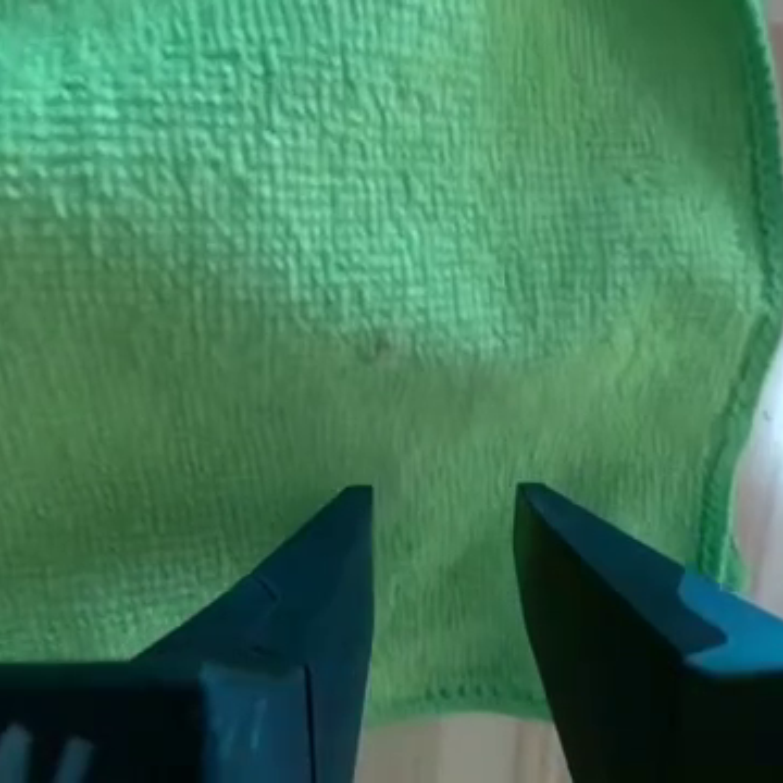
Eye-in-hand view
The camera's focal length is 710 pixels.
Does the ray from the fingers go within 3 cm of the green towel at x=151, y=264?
nope
